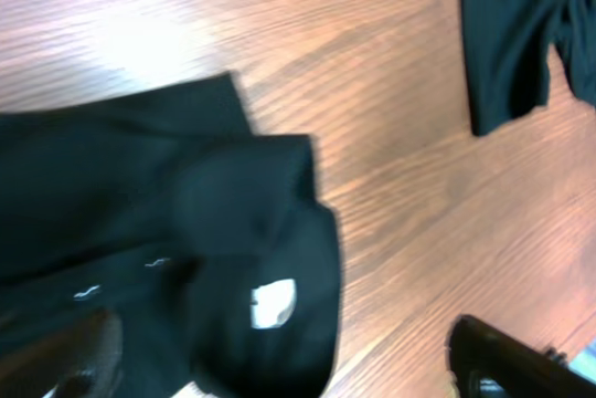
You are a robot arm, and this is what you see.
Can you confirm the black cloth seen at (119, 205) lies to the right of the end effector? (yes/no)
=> No
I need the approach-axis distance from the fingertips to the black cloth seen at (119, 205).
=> ~4.3 inches
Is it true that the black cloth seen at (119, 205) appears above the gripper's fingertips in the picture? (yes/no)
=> Yes
